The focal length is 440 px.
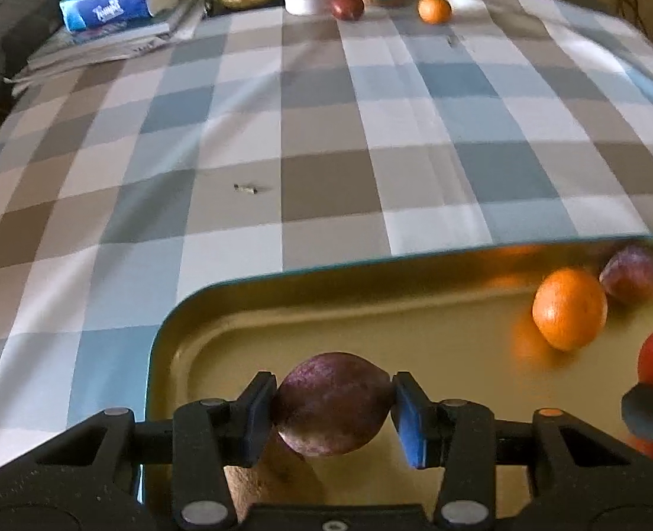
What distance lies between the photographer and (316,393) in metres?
0.127

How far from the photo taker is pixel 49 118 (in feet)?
1.309

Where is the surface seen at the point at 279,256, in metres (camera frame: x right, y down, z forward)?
(-0.028, -0.006, 0.260)

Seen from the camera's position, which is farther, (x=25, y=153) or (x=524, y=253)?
(x=25, y=153)

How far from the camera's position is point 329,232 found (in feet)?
0.878

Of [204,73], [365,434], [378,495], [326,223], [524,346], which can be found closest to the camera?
[365,434]

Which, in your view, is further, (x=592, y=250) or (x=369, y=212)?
(x=369, y=212)

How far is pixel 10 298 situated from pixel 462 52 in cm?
45.8

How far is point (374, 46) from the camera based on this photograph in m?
0.413

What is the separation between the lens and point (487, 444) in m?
0.077

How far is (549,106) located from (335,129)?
0.644ft

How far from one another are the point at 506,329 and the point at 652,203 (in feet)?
0.596

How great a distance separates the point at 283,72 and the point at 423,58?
13.7 cm

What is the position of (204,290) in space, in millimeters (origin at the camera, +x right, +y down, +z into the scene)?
(-59, 12, 207)

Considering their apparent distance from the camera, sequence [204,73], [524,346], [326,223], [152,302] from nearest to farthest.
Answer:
[524,346], [152,302], [326,223], [204,73]

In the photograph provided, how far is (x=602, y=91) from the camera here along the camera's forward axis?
35.9 cm

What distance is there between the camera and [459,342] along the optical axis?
0.705 feet

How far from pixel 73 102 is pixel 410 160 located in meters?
0.375

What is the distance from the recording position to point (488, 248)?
8.40 inches

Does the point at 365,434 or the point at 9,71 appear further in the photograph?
the point at 9,71

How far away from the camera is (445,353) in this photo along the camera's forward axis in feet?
0.696

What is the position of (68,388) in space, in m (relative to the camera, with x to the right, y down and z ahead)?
(-0.149, 0.069, 0.216)

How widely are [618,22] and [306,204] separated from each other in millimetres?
598
